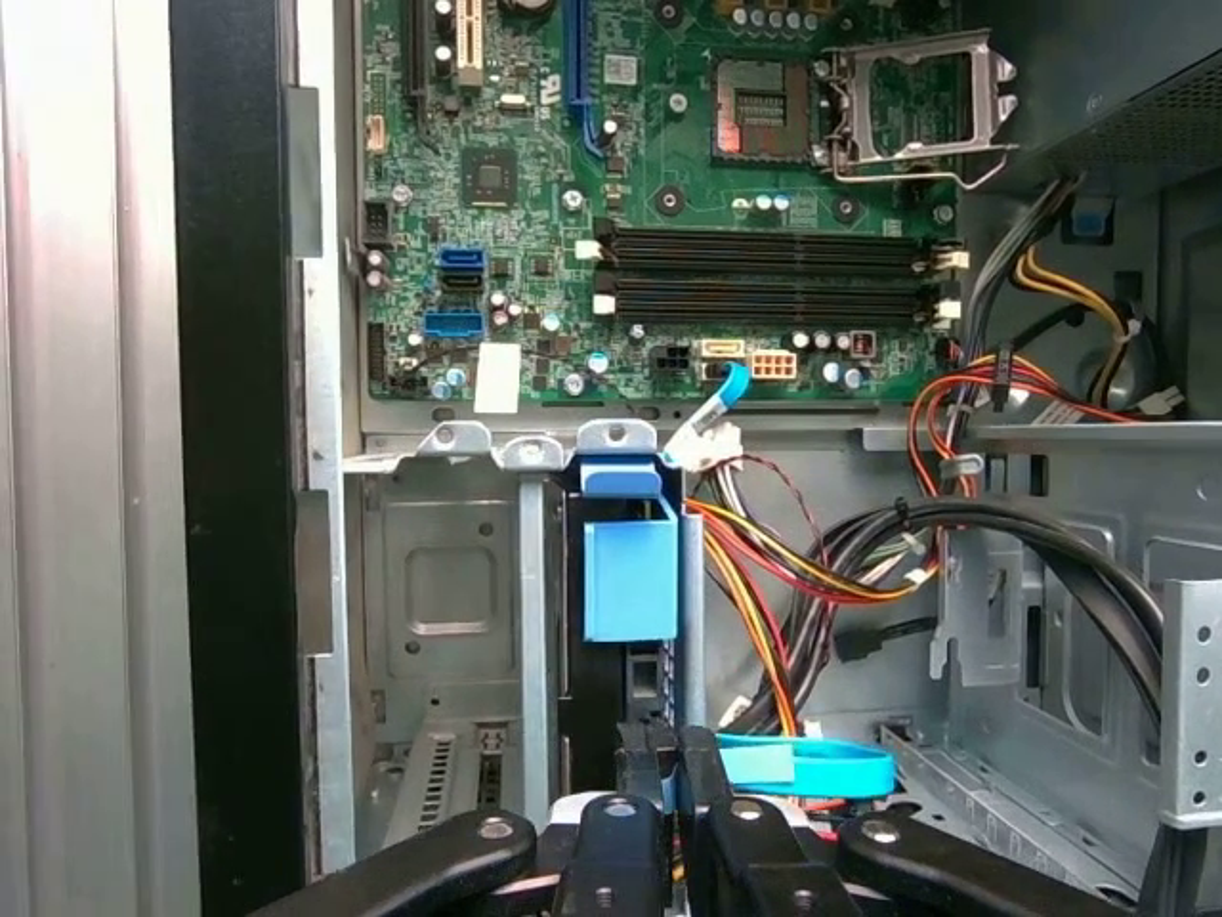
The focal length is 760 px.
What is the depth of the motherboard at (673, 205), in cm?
31.3
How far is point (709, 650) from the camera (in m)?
0.331
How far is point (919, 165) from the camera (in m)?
0.309
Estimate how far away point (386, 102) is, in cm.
28.9
